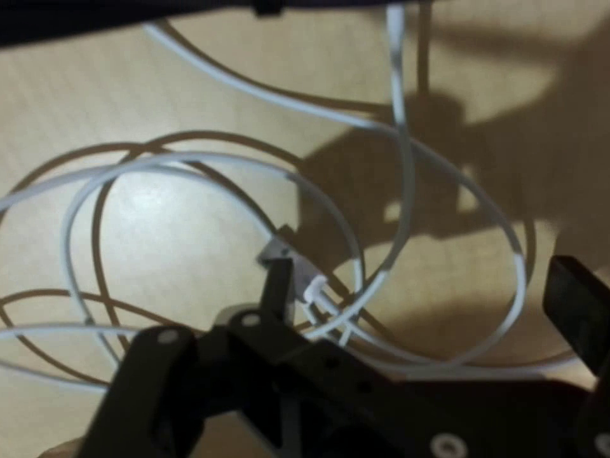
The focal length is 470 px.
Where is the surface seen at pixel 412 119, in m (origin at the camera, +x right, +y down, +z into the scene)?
(0.034, -0.035, 0.146)

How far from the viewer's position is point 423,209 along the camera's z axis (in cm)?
15.8

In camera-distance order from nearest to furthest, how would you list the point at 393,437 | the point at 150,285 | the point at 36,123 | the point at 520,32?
the point at 393,437 → the point at 520,32 → the point at 36,123 → the point at 150,285

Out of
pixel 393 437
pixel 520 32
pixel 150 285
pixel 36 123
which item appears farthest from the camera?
pixel 150 285

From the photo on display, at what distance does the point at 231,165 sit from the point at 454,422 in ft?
0.365

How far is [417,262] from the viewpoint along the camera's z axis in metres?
0.166

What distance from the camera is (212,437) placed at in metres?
0.209

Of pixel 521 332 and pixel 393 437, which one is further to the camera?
pixel 521 332

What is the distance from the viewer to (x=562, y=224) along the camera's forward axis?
15.5 centimetres

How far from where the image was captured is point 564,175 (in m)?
0.148

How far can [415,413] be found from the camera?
0.075 meters

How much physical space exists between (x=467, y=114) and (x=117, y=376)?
12.0 centimetres

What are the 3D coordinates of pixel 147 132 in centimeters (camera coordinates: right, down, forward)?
(-5.1, -3.1, 15.6)

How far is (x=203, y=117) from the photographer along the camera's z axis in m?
0.152

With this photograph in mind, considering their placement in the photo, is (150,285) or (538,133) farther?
(150,285)

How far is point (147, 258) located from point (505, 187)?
0.423 ft

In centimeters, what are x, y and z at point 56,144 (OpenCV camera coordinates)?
(-8.2, -2.8, 16.0)

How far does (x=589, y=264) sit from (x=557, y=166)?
0.132 feet

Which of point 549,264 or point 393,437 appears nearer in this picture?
point 393,437

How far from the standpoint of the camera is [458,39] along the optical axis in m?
0.135

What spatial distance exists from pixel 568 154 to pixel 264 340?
113 mm

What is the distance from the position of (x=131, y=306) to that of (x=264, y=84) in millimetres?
100

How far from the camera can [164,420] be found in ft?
0.285
